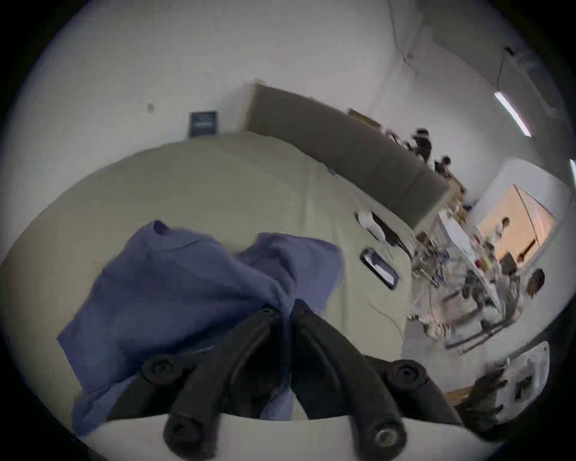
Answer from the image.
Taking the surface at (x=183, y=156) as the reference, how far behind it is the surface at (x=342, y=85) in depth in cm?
107.5

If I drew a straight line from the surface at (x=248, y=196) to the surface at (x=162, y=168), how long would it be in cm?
34.6

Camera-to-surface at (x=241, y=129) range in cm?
93.0

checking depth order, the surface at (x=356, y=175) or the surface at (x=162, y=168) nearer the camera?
surface at (x=162, y=168)

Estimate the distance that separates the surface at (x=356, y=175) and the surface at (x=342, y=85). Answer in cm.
194.0

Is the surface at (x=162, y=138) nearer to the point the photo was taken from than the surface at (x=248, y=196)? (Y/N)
N

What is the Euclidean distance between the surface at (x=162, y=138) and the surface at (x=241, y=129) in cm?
49.6

